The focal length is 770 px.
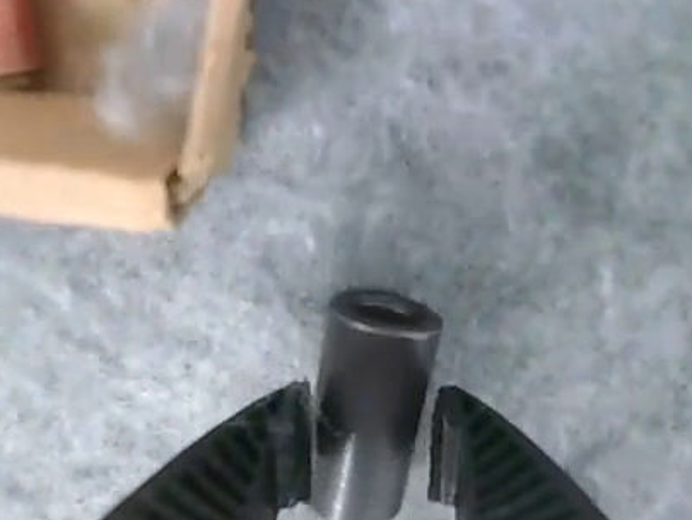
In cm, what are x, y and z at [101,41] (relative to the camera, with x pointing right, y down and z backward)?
(-3.6, -3.2, -11.6)

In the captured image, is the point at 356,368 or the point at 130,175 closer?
the point at 130,175

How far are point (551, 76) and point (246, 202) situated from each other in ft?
0.17

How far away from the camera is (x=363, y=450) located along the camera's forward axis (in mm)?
115

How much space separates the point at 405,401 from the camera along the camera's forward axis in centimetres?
11.4

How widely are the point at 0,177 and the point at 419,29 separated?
62 millimetres

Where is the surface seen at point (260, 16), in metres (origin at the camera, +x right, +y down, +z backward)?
(-0.013, -0.036, -0.116)

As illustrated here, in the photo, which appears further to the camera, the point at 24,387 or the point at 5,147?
the point at 24,387

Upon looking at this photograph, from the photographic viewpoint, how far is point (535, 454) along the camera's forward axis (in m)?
0.11

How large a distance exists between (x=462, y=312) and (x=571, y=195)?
26mm

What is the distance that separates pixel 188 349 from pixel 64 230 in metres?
0.03

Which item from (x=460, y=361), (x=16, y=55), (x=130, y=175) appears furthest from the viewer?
(x=460, y=361)

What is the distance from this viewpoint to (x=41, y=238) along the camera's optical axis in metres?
0.13

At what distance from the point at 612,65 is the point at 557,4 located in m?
0.01

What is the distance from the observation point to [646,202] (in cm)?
12.1

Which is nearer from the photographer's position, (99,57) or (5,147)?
(5,147)

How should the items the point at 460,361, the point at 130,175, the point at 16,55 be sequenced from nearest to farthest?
the point at 130,175 < the point at 16,55 < the point at 460,361

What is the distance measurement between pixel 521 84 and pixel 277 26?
0.04 metres

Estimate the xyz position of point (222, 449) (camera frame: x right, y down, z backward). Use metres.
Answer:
(-0.017, 0.026, -0.108)

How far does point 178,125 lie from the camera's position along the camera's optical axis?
0.09 m

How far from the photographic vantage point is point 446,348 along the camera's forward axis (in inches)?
5.10

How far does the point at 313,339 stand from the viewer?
0.428ft

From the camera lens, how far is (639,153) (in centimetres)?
11.9
